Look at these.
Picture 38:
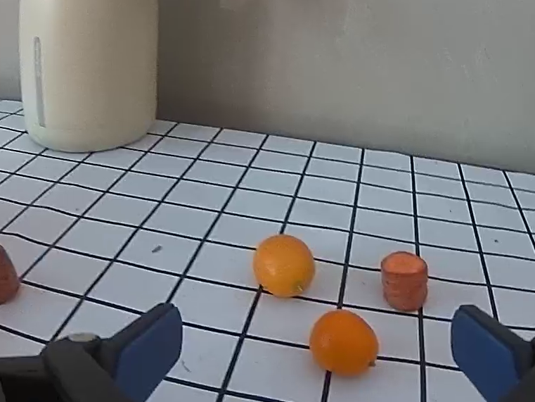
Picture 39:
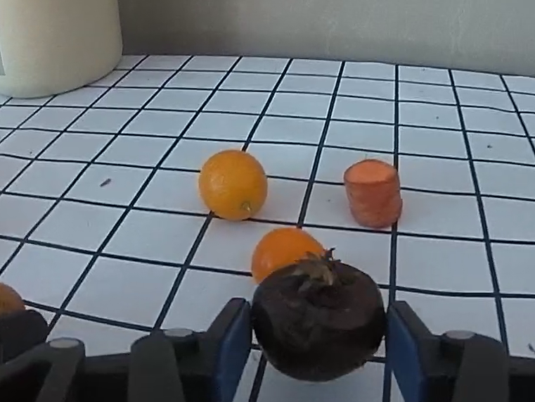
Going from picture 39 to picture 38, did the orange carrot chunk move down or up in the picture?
Down.

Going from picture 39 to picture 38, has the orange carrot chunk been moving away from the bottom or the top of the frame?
The top.

